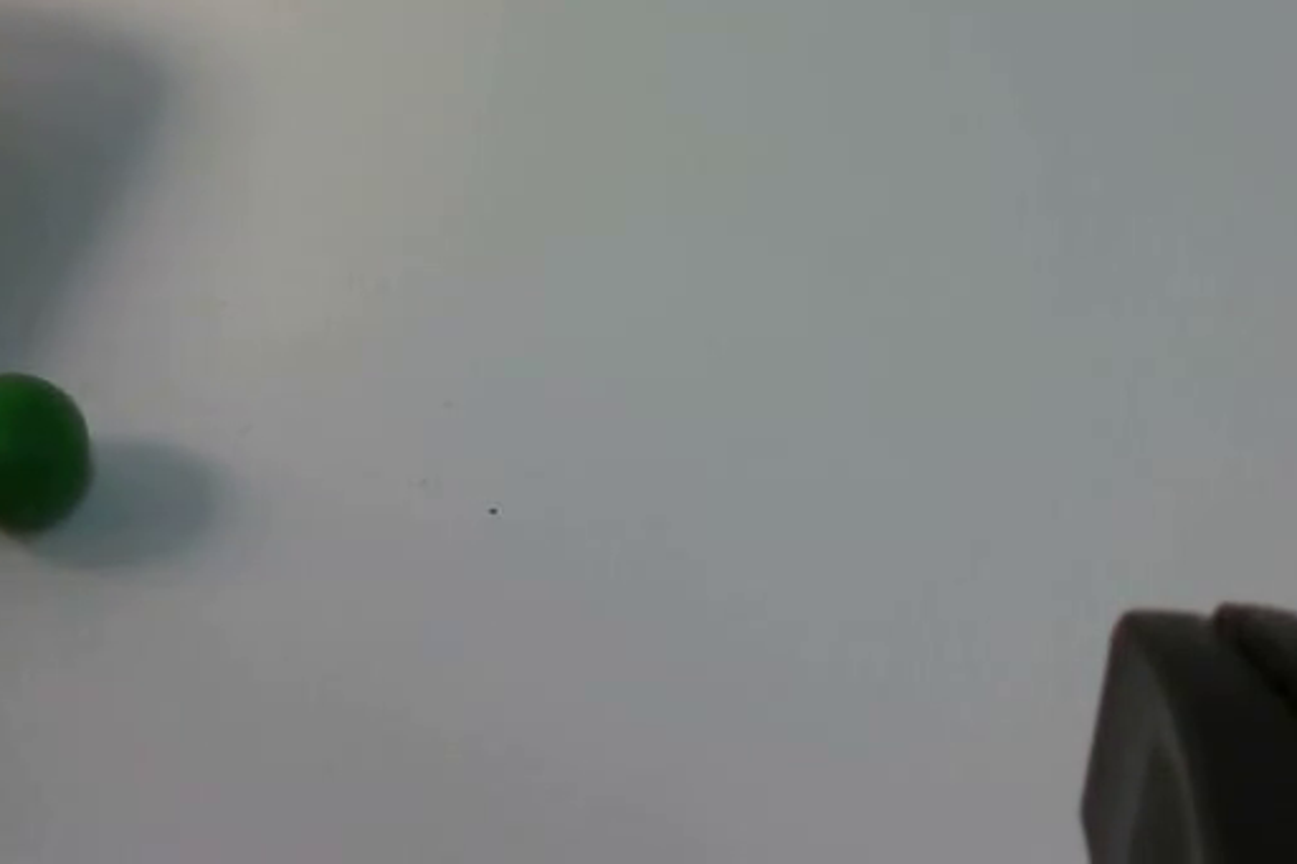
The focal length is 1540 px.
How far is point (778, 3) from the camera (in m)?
0.605
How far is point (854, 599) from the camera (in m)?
0.436
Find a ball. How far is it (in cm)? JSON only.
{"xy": [8, 444], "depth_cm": 43.9}
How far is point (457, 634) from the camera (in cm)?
43.3
